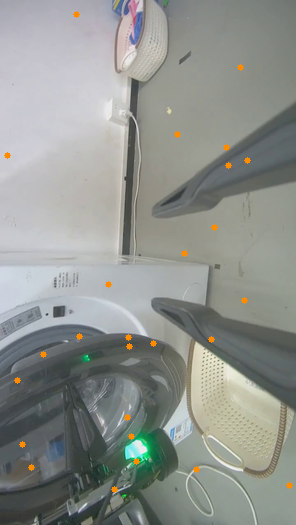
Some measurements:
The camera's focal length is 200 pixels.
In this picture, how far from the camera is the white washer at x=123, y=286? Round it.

47 centimetres

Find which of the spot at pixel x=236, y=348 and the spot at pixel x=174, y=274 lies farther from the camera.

the spot at pixel x=174, y=274

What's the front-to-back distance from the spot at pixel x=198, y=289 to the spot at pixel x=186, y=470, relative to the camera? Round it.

14 centimetres

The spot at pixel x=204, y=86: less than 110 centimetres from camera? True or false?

true

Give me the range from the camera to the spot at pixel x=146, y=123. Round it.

97 centimetres

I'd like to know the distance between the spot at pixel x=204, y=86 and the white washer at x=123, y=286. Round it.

77 centimetres

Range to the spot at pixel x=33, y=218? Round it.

82 centimetres

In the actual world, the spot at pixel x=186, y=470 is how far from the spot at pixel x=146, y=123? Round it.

154 centimetres

